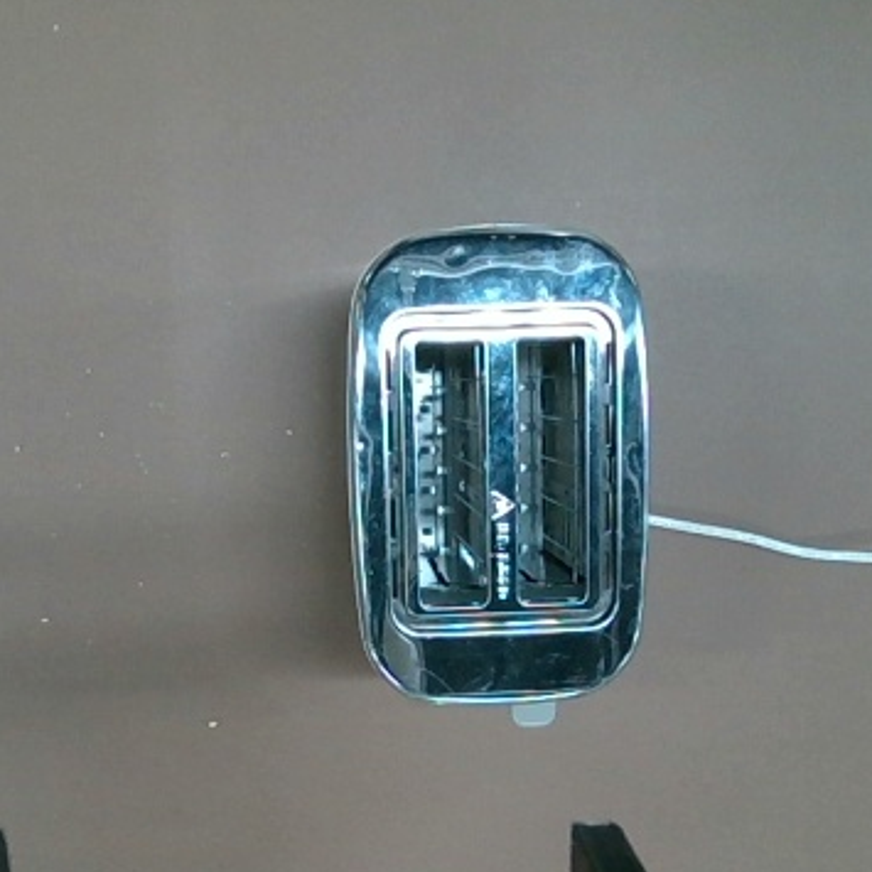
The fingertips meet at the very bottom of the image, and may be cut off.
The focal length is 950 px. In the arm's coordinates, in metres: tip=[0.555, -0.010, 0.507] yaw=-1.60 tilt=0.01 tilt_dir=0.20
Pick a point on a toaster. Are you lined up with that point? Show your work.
Toaster: pixel (502, 465)
Going straight down, the gripper lands at: (334, 507)
Error right in the image ≈ 0.090 m
Error up in the image ≈ 0.041 m
Image right, in the arm's axes = (cos(yaw), sin(yaw)) = (cos(-1.60), sin(-1.60)) = (-0.029, -1.000)
Image up, in the arm's axes = (-sin(yaw), cos(yaw)) = (1.000, -0.029)
Move = error right × image right + error up × image up = 0.090 × (-0.029, -1.000) + 0.041 × (1.000, -0.029) = (0.038, -0.091) m
Target = tip + move = (0.555, -0.010) + (0.038, -0.091) = (0.593, -0.101) m
Distance to move = √(0.038² + (-0.091)²) = 0.099 m
Lined up (within 0.02 m)? 0.099 ≥ 0.02, so no
